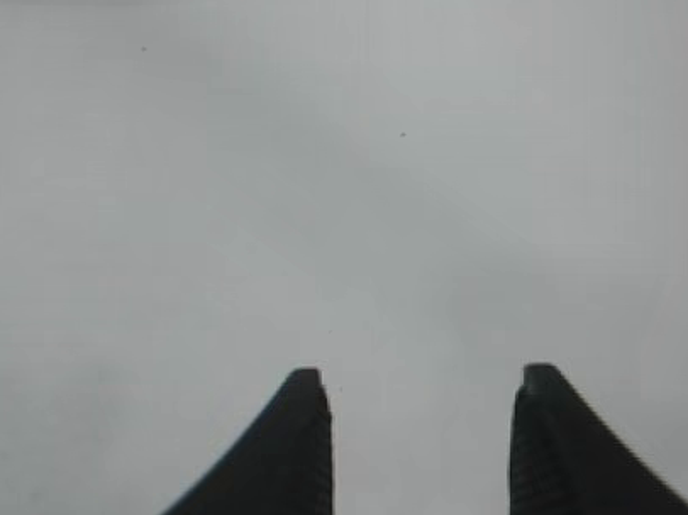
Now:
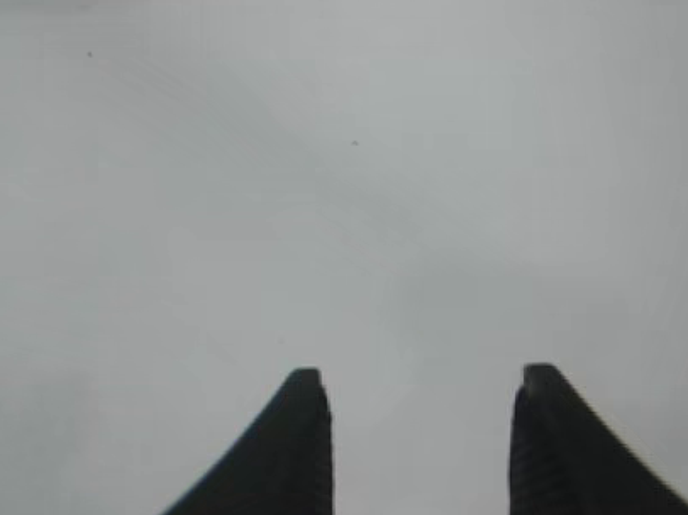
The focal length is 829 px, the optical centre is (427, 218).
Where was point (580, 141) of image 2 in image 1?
[630, 133]
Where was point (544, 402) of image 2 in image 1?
on the gripper
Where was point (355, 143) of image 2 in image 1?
[403, 135]
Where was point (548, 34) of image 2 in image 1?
[598, 25]
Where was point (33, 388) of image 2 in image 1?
[89, 376]
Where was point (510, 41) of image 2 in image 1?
[560, 32]
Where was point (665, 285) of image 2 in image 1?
out of view
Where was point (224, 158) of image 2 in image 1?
[274, 150]
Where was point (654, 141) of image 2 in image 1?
out of view
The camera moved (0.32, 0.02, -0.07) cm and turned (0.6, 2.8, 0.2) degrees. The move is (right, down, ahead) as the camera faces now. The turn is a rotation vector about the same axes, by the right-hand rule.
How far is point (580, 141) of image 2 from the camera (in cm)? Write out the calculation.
In image 1: (630, 133)
Lens distortion: small
Without the rotation = (630, 133) rotated by (-0.6, -2.8, -0.2) degrees = (587, 142)
Parallax in x = 587 - 580 = 7 px, too small to triangulate
Depth ≈ 36.6 cm
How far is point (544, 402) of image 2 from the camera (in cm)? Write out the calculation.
In image 1: it moves with the camera, so can't triangulate
Depth ≈ 10.3 cm
